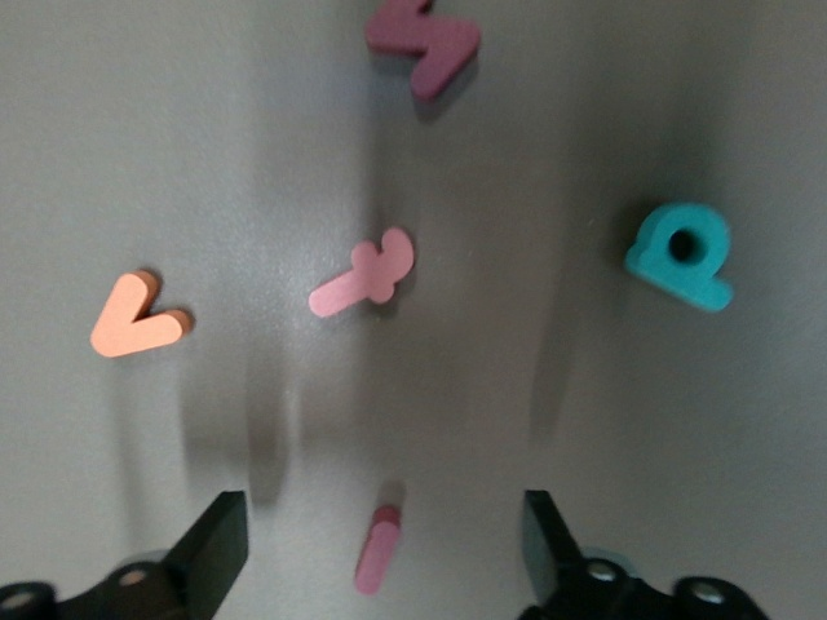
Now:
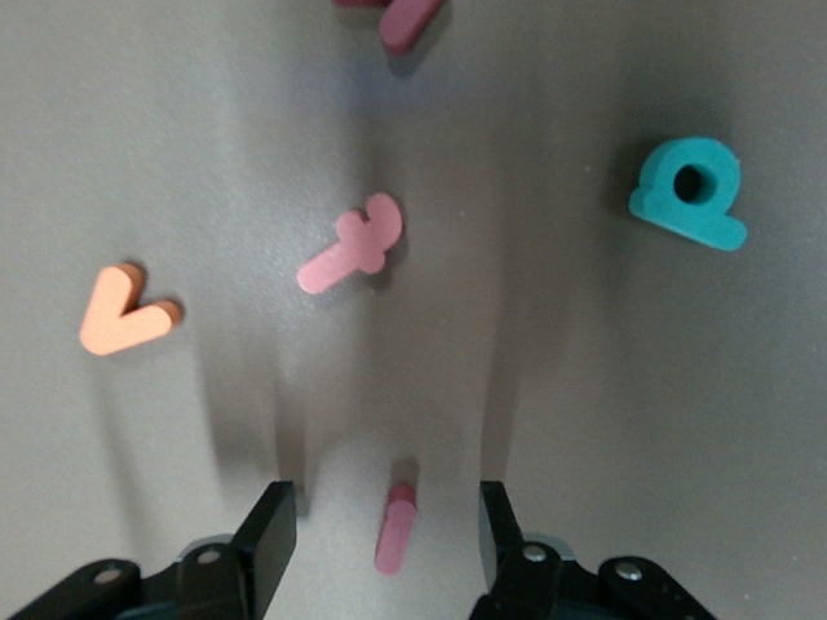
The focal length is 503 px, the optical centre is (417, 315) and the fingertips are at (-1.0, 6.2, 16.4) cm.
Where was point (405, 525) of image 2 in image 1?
[387, 547]
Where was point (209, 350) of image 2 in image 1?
[215, 361]
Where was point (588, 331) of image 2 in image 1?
[581, 373]
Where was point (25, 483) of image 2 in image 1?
[14, 476]
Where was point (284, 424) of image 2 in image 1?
[280, 438]
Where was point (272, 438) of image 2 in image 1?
[265, 451]
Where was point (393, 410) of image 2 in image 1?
[386, 433]
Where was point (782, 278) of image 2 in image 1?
[761, 339]
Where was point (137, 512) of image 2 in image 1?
[124, 513]
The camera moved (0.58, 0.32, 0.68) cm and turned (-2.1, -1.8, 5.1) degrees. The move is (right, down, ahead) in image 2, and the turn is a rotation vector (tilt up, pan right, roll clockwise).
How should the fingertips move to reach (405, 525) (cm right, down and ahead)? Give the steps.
Same point in image 1: (387, 547)
Lens distortion: small
Corrected for the turn = (387, 547) rotated by (2.1, 1.8, -5.1) degrees = (423, 526)
Parallax in x = 423 - 405 = 18 px
Pixels from centre = 423 - 417 = 6 px
Depth = (focal length · move right - pixels from centre · move ahead) / parallax = (503 · 0.58 - 6 · 0.68) / 18 = (291.74 - 4.08) / 18 = 287.66 / 18 = 16.0 cm
Right of the camera = (x - centre x) · depth / focal length = (405 - 417) · 16.0 / 503 = -0.4 cm
Down from the camera = (y - centre y) · depth / focal length = (525 - 315) · 16.0 / 503 = 6.7 cm
From the fingertips = (right, down, depth) - fingertips = (-0.4, 6.7, 16.0) - (-1.0, 6.2, 16.4) = (0.6, 0.5, -0.4) cm
Between the fingers? yes
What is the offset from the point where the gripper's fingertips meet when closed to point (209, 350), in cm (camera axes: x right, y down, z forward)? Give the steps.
Same point in image 1: (215, 361)
Lens distortion: small
Corrected for the turn = (215, 361) rotated by (2.1, 1.8, -5.1) degrees = (238, 359)
Parallax in x = 238 - 209 = 29 px
Pixels from centre = 238 - 417 = -179 px
Depth = (focal length · move right - pixels from centre · move ahead) / parallax = (503 · 0.58 - (-179) · 0.68) / 29 = (291.74 - (-121.72)) / 29 = 413.46 / 29 = 14.3 cm
Right of the camera = (x - centre x) · depth / focal length = (209 - 417) · 14.3 / 503 = -5.9 cm
Down from the camera = (y - centre y) · depth / focal length = (350 - 315) · 14.3 / 503 = 1.0 cm
From the fingertips = (right, down, depth) - fingertips = (-5.9, 1.0, 14.3) - (-1.0, 6.2, 16.4) = (-4.9, -5.2, -2.1) cm
Between the fingers? no
